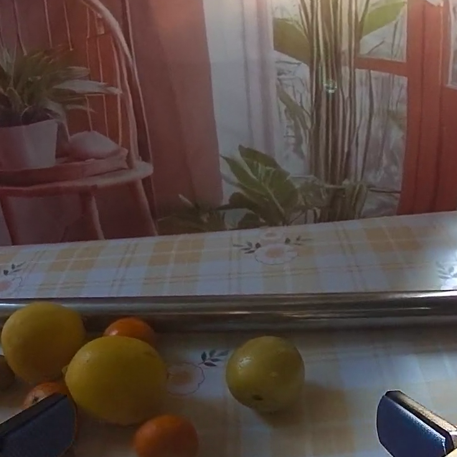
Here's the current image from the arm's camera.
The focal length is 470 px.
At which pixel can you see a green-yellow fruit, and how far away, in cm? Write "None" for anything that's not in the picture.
[264, 373], 26.4 centimetres
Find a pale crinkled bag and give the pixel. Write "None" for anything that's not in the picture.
None
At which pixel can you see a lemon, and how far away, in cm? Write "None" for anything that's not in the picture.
[116, 378], 26.0 centimetres
